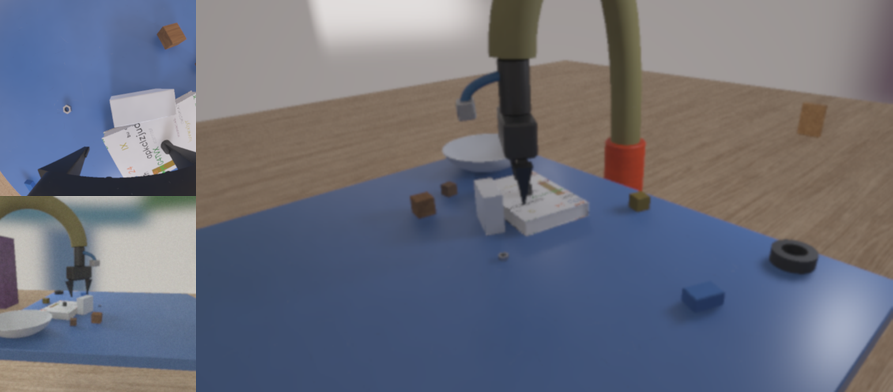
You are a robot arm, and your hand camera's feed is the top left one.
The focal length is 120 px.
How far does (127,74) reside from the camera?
0.171 m

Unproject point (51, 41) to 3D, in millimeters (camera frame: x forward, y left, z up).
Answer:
(185, 86, 101)

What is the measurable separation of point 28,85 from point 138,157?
0.229 m

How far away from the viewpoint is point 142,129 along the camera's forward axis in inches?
5.93

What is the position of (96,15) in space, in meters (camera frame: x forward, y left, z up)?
(0.170, 0.007, 0.145)

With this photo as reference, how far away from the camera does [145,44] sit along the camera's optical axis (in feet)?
0.535

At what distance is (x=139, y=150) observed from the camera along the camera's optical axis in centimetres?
15.3

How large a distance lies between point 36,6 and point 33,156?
340 mm

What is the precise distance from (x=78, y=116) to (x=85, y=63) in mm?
86

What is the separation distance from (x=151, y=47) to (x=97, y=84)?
0.354 ft

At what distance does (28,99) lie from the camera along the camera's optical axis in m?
0.200

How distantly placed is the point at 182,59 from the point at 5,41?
387mm

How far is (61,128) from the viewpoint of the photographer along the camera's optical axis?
7.64 inches

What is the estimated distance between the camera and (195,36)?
0.474ft

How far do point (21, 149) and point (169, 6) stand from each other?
1.452ft

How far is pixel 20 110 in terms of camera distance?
0.206m

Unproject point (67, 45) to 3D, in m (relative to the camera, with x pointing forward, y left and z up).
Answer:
(0.181, 0.053, 0.088)

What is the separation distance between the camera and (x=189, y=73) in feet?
0.507
